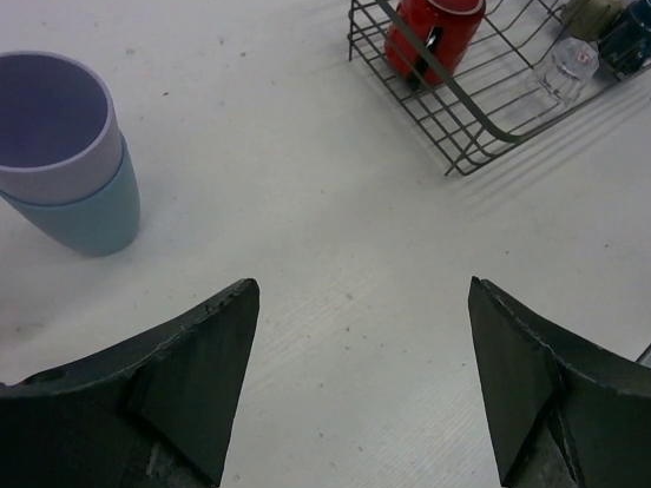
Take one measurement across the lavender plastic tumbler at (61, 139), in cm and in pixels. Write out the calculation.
True span: about 8.3 cm
Edge pixels: (61, 57), (61, 203)
Apparent span = 203 - 57 = 146 px
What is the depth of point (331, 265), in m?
0.409
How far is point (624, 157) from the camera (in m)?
0.572
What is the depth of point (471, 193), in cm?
48.4
